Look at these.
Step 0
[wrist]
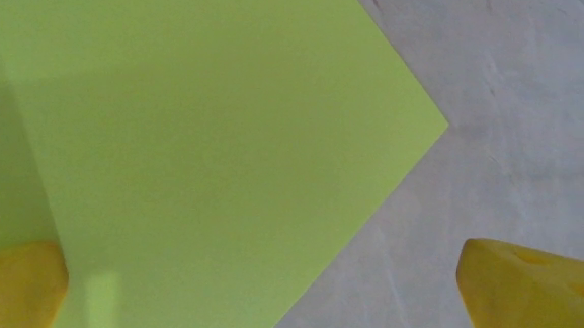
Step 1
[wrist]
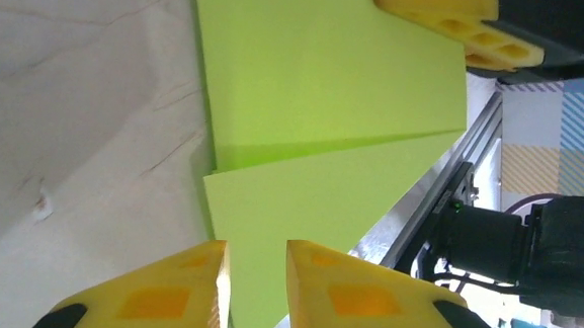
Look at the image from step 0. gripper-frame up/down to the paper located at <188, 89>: 0.035 meters up
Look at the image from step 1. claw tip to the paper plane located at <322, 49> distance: 0.077 meters
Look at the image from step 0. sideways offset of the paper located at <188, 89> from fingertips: 0.017 meters to the left
